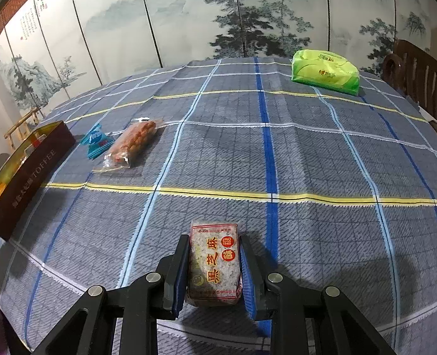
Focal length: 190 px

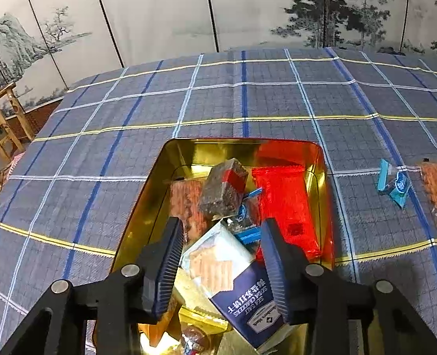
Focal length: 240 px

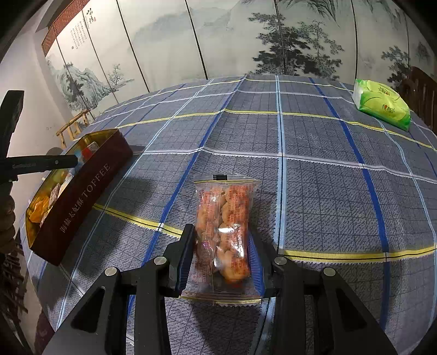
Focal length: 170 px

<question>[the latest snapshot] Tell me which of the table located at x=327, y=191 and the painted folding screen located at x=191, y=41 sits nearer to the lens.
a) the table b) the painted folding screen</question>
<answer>a) the table</answer>
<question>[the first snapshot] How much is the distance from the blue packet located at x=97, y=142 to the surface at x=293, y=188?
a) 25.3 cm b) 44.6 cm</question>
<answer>a) 25.3 cm</answer>
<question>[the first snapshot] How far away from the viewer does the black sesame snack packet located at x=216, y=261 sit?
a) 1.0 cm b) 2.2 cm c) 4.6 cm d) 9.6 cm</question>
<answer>d) 9.6 cm</answer>
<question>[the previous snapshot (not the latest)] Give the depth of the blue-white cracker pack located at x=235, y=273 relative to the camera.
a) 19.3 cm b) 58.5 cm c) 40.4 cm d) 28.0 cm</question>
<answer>a) 19.3 cm</answer>
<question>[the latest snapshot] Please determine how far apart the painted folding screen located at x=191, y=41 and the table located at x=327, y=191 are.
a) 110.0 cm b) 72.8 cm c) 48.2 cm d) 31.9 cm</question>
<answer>a) 110.0 cm</answer>
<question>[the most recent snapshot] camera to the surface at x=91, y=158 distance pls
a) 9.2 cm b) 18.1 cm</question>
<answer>b) 18.1 cm</answer>
